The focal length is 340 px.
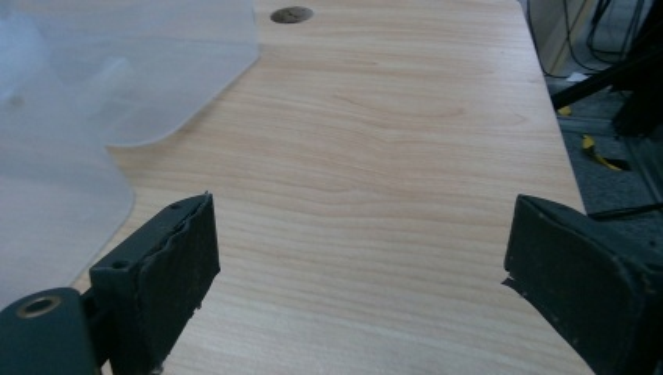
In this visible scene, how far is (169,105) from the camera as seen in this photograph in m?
0.249

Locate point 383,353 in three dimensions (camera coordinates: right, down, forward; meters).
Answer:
(0.022, 0.070, 0.142)

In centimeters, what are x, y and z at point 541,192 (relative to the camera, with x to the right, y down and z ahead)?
(12.3, 0.3, 19.7)

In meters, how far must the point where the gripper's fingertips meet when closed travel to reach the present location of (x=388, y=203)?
0.087

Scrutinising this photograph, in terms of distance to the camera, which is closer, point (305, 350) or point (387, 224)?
point (305, 350)

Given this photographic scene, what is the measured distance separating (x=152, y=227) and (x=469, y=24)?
1.256ft

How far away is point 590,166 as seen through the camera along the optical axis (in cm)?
126.9

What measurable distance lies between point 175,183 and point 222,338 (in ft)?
0.349

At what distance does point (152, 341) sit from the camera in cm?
6.3

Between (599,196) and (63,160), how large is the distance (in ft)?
4.809

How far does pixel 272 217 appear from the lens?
0.631 feet

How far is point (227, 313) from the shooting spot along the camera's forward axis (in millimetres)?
156

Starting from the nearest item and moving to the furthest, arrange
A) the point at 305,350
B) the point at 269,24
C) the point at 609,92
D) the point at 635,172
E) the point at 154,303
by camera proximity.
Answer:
the point at 154,303 → the point at 305,350 → the point at 269,24 → the point at 635,172 → the point at 609,92

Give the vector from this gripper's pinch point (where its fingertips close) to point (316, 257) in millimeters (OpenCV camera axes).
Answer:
(-16, 29, 62)

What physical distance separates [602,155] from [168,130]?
1585 mm

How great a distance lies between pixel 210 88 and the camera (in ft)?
0.914

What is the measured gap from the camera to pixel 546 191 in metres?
0.198

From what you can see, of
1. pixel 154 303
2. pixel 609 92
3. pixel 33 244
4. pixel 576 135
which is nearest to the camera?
pixel 154 303

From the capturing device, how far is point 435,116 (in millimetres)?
250

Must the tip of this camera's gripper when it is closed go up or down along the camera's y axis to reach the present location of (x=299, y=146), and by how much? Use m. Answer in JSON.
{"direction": "up", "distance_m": 0.035}

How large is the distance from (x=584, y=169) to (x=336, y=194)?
4.646 ft

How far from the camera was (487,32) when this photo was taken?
342 mm

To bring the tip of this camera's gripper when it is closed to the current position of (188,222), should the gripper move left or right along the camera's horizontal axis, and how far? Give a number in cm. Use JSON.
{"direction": "left", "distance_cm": 4.1}

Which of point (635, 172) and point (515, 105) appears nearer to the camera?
point (515, 105)

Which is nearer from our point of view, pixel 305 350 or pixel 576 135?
pixel 305 350

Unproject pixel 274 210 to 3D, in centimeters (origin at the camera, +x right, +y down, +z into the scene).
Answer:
(-3.2, 1.3, 19.6)

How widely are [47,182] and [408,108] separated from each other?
0.226 metres
